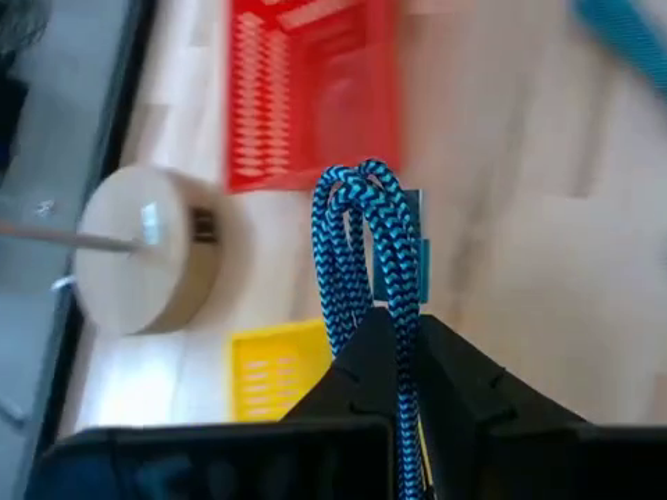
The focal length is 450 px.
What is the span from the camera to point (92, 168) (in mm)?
438

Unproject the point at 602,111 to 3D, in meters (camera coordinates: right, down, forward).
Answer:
(0.146, -0.075, 0.233)

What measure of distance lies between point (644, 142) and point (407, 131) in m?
0.135

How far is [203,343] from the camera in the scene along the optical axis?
36.1 centimetres

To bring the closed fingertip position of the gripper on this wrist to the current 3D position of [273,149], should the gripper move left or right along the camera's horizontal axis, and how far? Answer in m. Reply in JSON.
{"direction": "left", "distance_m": 0.060}

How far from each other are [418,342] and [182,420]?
32.5cm

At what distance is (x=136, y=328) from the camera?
13.85 inches

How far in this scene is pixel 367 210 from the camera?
101mm

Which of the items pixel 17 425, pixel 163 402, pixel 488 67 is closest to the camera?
pixel 488 67

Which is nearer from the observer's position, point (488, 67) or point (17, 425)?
point (488, 67)

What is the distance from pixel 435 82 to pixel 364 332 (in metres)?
0.237

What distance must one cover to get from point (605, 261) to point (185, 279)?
10.84 inches

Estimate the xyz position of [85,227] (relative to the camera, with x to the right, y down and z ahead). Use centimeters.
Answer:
(-21.1, -2.0, 40.1)

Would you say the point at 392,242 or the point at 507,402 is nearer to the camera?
the point at 507,402

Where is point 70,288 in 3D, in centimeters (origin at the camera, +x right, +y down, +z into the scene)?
(-24.0, 3.5, 43.0)

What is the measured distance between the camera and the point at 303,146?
32.7 centimetres

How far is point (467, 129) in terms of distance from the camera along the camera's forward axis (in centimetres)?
27.1

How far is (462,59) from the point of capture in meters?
0.279

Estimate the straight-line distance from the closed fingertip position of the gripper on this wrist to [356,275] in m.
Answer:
0.019

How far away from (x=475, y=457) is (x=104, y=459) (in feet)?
0.150

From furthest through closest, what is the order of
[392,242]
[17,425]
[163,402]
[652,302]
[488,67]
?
[17,425]
[163,402]
[488,67]
[652,302]
[392,242]

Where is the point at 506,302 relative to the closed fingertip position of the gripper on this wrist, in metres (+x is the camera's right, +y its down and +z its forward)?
(0.079, 0.010, 0.139)

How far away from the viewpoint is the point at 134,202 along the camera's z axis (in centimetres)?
37.2

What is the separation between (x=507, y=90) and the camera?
0.261 metres

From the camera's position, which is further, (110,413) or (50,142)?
(50,142)

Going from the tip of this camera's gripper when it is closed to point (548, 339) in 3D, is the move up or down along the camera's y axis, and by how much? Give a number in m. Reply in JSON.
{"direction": "down", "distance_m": 0.029}

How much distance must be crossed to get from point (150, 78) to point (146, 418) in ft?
1.003
